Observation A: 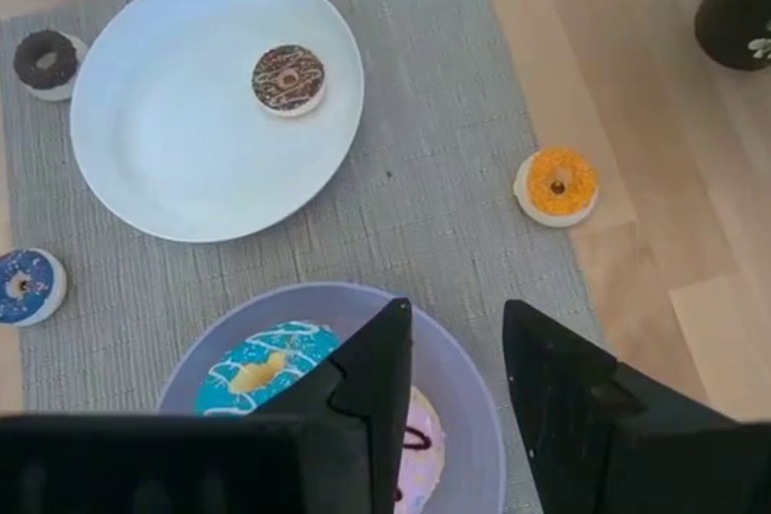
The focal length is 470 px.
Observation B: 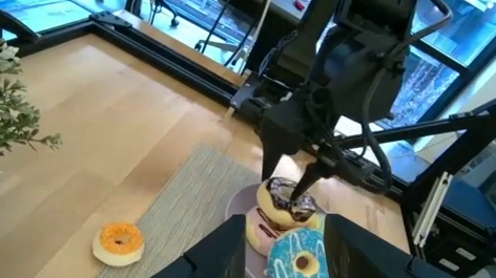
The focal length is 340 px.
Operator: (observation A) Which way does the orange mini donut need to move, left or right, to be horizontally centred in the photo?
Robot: Left
